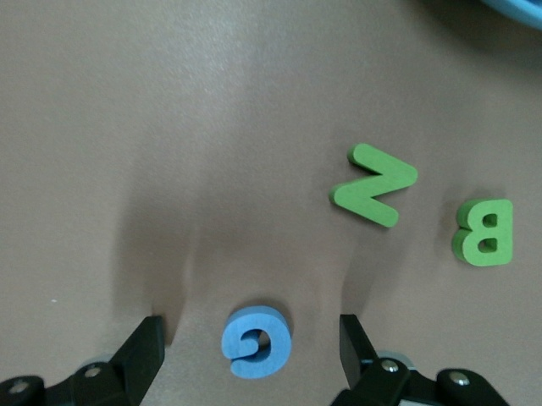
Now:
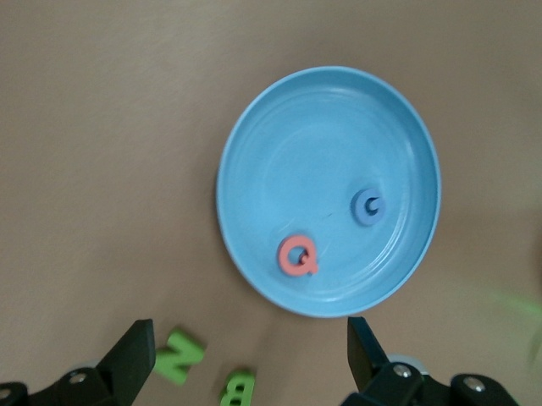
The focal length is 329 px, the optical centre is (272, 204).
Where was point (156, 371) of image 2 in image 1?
[344, 218]
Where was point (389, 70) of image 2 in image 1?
out of view
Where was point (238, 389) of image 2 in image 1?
[484, 225]
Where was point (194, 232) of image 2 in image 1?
out of view
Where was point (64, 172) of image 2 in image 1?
out of view
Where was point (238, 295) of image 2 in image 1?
[446, 65]
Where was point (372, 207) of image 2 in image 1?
out of view
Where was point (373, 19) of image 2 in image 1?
out of view
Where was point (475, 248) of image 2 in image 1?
out of view
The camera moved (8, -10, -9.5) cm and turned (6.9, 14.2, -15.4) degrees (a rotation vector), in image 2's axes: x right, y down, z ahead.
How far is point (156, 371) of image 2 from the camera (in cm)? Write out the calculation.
In image 1: (344, 218)
Lens distortion: small
Without the rotation = (344, 218) rotated by (-6.9, -14.2, 15.4) degrees = (251, 265)
Parallax in y = 265 − 371 = -106 px
Pixels from centre = 265 − 204 = 61 px
Depth = (focal length × move down − pixels from centre × move ahead) / parallax = (329 × (-10) − 61 × (-9.5)) / (-106) = (-3290 − (-579.5)) / (-106) = -2710.5 / (-106) = 25.6 cm
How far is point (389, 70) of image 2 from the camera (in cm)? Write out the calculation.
In image 1: out of view, so can't triangulate
Depth ≈ 29.8 cm
